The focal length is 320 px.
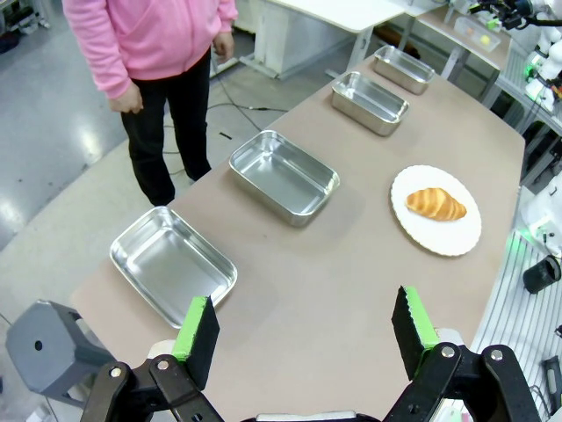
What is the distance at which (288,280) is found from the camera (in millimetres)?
515

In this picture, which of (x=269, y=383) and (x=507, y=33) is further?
(x=507, y=33)

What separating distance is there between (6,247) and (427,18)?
2.650 metres

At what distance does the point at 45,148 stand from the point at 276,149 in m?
1.958

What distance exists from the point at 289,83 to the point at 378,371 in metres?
2.161

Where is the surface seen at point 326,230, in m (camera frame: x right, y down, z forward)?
(0.082, 0.027, 0.572)

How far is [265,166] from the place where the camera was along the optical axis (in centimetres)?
62.6

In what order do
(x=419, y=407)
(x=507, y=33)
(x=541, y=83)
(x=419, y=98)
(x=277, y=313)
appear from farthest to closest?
1. (x=507, y=33)
2. (x=541, y=83)
3. (x=419, y=98)
4. (x=277, y=313)
5. (x=419, y=407)

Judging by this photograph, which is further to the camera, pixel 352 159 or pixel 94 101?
pixel 94 101

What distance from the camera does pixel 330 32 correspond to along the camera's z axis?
2250mm

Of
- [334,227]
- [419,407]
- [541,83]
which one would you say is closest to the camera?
[419,407]

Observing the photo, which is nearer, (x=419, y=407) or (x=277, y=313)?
(x=419, y=407)

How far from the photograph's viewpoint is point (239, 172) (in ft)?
1.789

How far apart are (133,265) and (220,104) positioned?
1.787 m

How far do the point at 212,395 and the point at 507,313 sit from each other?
74.3 centimetres

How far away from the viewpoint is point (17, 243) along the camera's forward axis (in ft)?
4.475

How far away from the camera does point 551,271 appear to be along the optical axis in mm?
653

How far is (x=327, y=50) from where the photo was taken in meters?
2.444

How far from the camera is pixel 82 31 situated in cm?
54.5

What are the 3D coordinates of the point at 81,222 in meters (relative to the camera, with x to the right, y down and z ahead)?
(-1.082, 0.038, 1.494)

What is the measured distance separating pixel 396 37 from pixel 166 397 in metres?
3.202

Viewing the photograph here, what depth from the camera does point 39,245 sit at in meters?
1.389

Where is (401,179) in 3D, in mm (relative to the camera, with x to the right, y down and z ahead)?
(257, -77, 643)
